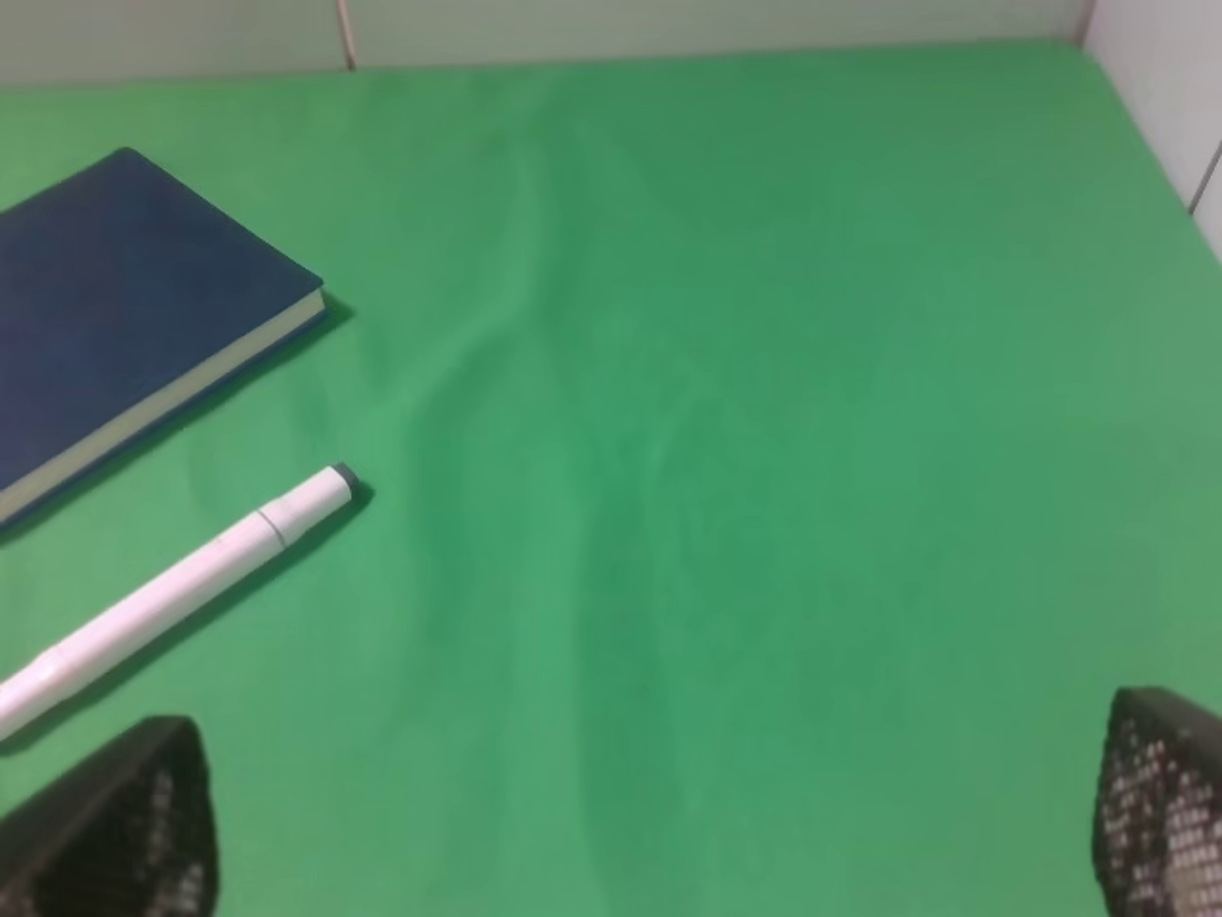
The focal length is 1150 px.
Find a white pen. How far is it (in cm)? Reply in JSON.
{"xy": [79, 660], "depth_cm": 39.1}
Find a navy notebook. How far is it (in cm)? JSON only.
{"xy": [138, 295], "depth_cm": 50.3}
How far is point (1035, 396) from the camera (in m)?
0.468
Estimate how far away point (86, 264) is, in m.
0.517
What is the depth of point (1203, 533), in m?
0.419
